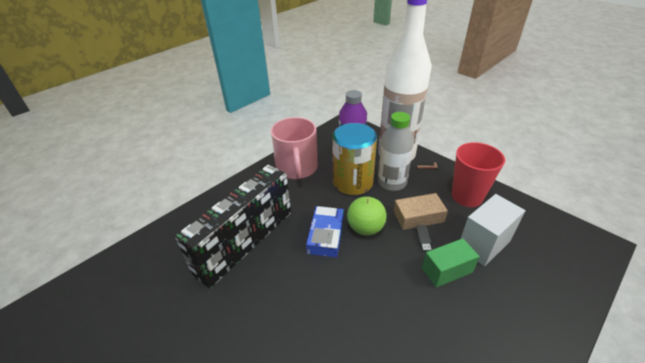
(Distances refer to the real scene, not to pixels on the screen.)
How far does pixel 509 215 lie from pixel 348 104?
32.7cm

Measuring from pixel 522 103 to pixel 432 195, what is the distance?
1995 millimetres

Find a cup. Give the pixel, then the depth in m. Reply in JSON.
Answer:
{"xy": [475, 178], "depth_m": 0.569}

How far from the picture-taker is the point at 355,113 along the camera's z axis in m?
0.67

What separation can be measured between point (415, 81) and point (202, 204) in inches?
16.63

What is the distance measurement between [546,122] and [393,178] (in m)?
1.86

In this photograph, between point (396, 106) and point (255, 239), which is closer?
point (255, 239)

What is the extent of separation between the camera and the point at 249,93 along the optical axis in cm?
225.7

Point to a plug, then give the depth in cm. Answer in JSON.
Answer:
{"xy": [423, 238], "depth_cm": 56.0}

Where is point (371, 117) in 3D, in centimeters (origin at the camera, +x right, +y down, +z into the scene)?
(29.3, -38.3, 214.9)

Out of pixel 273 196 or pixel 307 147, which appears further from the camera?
pixel 307 147

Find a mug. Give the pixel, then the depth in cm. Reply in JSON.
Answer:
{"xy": [295, 148], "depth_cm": 63.3}

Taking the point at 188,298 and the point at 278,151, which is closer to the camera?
the point at 188,298

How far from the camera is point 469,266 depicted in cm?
50.4

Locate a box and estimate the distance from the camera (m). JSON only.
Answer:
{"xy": [325, 232], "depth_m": 0.554}

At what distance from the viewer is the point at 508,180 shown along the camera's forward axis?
1694 millimetres

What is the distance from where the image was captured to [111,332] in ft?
1.53

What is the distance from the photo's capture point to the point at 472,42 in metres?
2.38

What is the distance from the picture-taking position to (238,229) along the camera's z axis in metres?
0.51

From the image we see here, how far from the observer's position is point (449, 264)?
1.593 feet

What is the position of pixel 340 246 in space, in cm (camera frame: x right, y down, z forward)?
(2.9, 10.1, 56.2)
